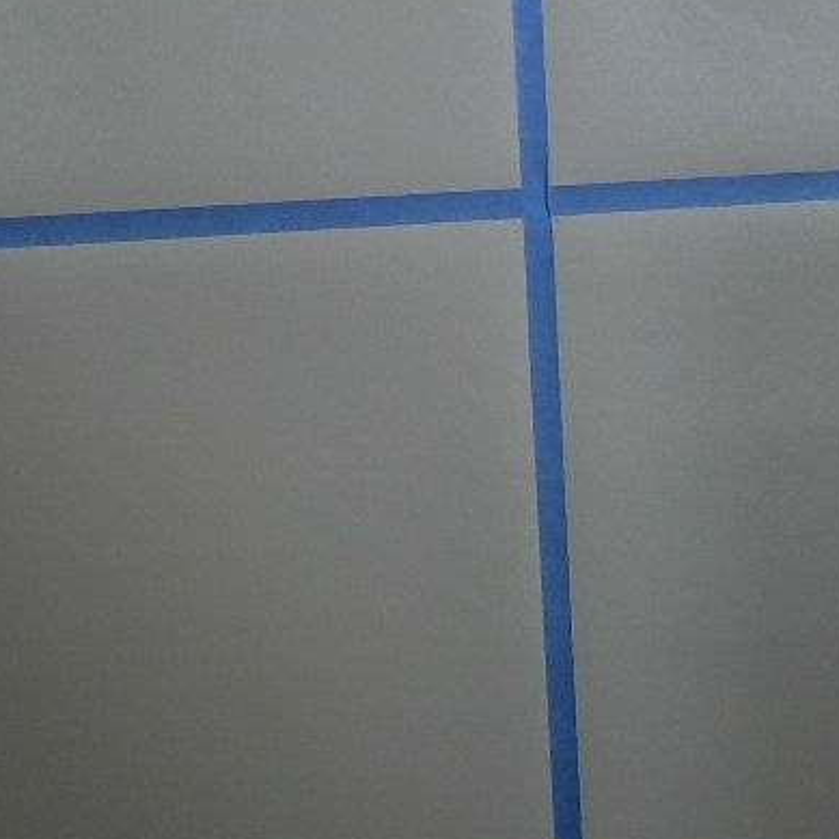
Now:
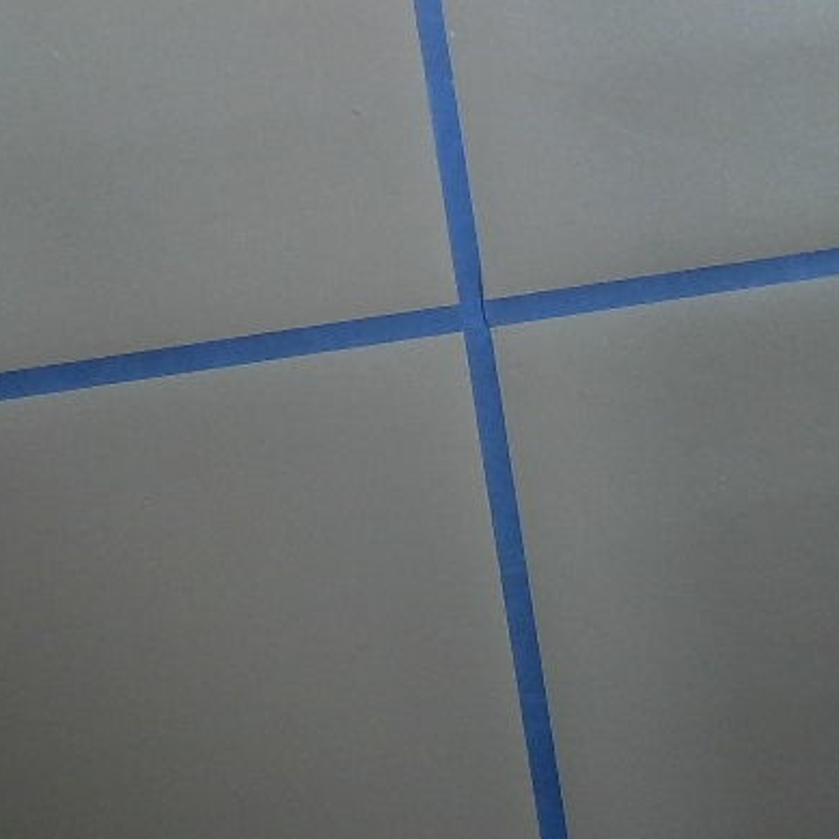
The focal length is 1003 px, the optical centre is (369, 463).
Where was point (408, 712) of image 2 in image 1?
[426, 613]
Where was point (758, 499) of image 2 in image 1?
[810, 424]
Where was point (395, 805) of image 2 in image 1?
[404, 706]
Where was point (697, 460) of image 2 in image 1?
[753, 377]
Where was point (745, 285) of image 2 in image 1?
[824, 196]
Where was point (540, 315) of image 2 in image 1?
[605, 208]
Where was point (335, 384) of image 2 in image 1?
[381, 263]
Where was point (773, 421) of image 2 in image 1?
[836, 344]
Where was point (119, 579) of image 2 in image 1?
[136, 449]
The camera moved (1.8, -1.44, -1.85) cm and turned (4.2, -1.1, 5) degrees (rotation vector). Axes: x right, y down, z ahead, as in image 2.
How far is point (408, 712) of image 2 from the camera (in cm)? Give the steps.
Same point in image 1: (426, 613)
Lens distortion: small
Without the rotation = (426, 613) rotated by (-4.2, 1.1, -5) degrees = (463, 683)
Disparity in x = 463 − 408 = 55 px
Pixels from centre = 463 − 369 = 94 px
Depth = (focal length × move right − pixels from centre × move ahead) / disparity = (1003 × 1.8 − 94 × (-1.85)) / 55 = (1805.4 − (-173.9)) / 55 = 1979.3 / 55 = 36.0 cm
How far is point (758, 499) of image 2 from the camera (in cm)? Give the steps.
Same point in image 1: (810, 424)
Lens distortion: small
Without the rotation = (810, 424) rotated by (-4.2, 1.1, -5) degrees = (831, 458)
Disparity in x = 831 − 758 = 73 px
Pixels from centre = 831 − 369 = 462 px
Depth = (focal length × move right − pixels from centre × move ahead) / disparity = (1003 × 1.8 − 462 × (-1.85)) / 73 = (1805.4 − (-854.7)) / 73 = 2660.1 / 73 = 36.4 cm
